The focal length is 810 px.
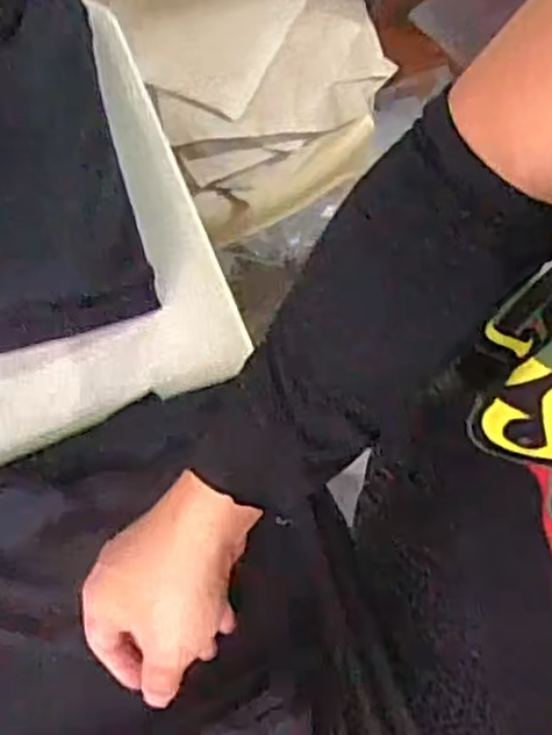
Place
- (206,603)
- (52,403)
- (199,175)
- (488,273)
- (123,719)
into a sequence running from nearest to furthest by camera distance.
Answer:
(488,273)
(206,603)
(123,719)
(52,403)
(199,175)

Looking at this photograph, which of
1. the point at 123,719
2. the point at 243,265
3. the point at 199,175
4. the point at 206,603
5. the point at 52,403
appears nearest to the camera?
the point at 206,603

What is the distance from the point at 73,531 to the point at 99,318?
0.488 feet

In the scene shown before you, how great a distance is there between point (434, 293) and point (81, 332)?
28.1cm

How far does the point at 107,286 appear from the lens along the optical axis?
52.7cm

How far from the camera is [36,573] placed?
1.646 feet

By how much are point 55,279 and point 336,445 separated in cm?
22.7

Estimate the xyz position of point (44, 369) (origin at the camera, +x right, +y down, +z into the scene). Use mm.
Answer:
(-164, 2, 559)

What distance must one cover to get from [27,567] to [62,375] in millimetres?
133

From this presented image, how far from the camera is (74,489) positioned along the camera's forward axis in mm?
507

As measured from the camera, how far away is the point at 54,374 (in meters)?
0.56

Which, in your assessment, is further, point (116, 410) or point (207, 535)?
point (116, 410)

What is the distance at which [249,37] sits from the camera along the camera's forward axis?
1027 mm

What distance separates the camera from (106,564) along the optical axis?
431 millimetres

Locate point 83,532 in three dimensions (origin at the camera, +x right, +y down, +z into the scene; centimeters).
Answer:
(-12.2, 10.4, 50.5)

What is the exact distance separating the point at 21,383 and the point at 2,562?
0.12 m

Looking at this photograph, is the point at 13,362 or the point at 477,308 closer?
the point at 477,308

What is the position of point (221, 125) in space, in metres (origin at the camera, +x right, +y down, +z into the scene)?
(-0.065, -0.285, 0.941)

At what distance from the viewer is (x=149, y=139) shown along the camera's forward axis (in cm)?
60.4

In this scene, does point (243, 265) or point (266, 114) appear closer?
point (266, 114)

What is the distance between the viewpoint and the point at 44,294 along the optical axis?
0.52 meters

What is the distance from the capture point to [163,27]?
3.224ft

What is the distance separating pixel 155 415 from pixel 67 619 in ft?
0.46
